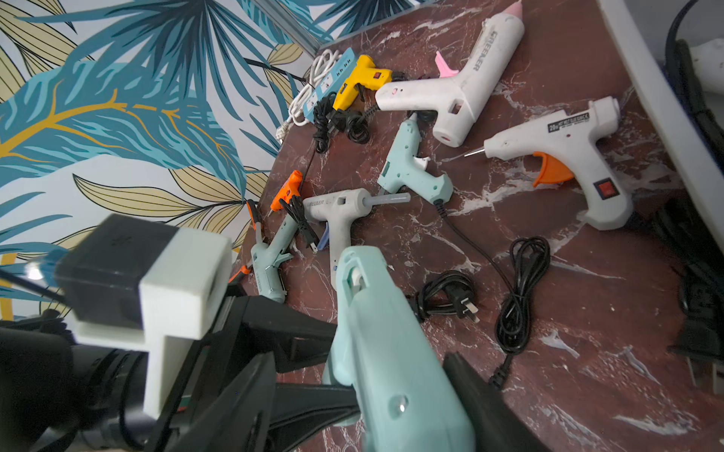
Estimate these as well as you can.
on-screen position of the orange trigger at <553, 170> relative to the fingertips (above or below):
Above.
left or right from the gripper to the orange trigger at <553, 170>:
Right.
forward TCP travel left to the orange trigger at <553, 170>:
170 millimeters.
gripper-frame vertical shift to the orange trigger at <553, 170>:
23 millimeters up.
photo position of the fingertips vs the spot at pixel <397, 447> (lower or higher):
Higher.
